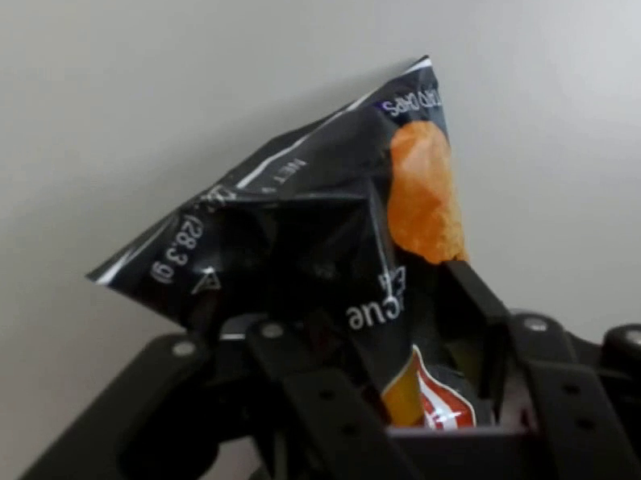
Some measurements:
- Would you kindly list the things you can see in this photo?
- I can see a black bag of potato chips, dark gripper fingers and a plain pale surface.
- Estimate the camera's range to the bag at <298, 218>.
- Somewhere near 5.7 in.
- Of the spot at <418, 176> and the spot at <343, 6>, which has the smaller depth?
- Should be the spot at <418, 176>.
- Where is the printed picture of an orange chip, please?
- The picture of the orange chip is on the black bag.
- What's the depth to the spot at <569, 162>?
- About 8.7 in.
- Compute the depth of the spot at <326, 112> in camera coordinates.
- It's about 7.7 in away.
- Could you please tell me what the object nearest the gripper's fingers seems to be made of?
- It seems to be made of thin, shiny, flexible plastic or foil packaging.
